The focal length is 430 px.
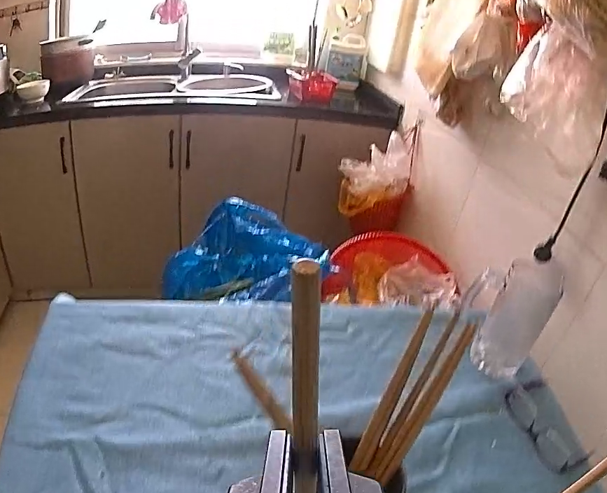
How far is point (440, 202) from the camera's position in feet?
3.717

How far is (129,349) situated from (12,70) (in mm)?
1675

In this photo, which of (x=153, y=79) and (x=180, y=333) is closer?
(x=180, y=333)

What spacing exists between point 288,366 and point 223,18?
1.668 metres

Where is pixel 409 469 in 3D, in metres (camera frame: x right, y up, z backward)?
(0.114, -0.230, -0.399)

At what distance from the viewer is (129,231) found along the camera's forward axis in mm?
1454

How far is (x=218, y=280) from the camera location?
87.6 centimetres

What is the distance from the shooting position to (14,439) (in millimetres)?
343

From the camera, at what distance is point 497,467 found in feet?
1.348

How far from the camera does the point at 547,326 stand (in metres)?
0.706

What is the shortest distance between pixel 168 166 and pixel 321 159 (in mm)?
507

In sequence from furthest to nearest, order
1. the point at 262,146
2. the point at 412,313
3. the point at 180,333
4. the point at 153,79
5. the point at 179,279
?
the point at 153,79, the point at 262,146, the point at 179,279, the point at 412,313, the point at 180,333

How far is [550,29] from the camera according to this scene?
1.765ft

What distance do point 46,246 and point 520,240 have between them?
59.96 inches

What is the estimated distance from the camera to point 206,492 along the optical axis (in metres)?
0.346

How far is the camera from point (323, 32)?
65.63 inches

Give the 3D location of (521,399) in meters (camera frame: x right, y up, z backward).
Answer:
(0.294, -0.193, -0.497)

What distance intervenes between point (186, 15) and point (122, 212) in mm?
780

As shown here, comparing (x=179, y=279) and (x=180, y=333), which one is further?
(x=179, y=279)

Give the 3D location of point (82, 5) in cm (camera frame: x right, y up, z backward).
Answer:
(-92.9, 110.2, -148.5)

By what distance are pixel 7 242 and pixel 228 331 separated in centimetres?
132.4

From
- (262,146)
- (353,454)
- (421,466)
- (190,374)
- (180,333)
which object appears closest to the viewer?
(353,454)
